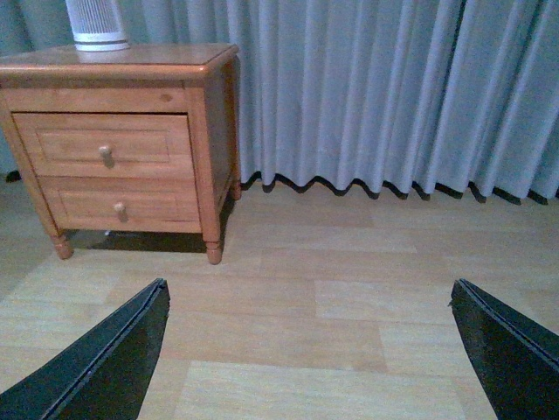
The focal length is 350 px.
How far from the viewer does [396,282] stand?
901 mm

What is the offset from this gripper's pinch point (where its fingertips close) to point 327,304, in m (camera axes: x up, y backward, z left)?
(-0.195, -0.735, -0.106)

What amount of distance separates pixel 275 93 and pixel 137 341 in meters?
1.034

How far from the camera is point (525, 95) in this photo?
987mm

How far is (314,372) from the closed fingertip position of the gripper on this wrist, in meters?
0.645

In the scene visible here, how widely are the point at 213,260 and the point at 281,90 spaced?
0.536 metres

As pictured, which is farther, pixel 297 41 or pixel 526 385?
pixel 297 41

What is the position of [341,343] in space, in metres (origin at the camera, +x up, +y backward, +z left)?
(-0.274, -0.736, -0.130)

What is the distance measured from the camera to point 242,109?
1.069 m

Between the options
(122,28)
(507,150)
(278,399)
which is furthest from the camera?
(507,150)

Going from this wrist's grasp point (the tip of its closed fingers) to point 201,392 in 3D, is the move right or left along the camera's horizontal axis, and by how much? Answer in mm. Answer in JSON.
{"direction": "left", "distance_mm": 153}

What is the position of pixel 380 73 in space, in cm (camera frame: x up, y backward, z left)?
(40.5, -99.3, -28.8)

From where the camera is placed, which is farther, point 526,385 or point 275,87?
point 275,87

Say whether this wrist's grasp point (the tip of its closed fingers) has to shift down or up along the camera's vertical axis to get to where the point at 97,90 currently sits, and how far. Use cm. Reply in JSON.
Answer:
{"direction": "up", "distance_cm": 27.1}

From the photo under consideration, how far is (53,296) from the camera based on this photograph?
2.758 ft

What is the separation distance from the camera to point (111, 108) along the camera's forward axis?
709mm

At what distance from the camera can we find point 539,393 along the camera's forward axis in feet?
0.235

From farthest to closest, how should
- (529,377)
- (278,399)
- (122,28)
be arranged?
(122,28)
(278,399)
(529,377)

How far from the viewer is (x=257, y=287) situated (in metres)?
0.889

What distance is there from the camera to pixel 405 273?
0.932 m

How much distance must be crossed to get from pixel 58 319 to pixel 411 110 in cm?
108.3

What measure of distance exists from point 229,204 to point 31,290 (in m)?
0.624

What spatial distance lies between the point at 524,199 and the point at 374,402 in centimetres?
102.9

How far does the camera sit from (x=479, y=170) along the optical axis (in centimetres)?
116.0

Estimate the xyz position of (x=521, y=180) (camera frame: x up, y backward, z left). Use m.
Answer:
(0.105, -1.082, -0.760)

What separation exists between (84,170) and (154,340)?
0.805m

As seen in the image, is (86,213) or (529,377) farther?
(86,213)
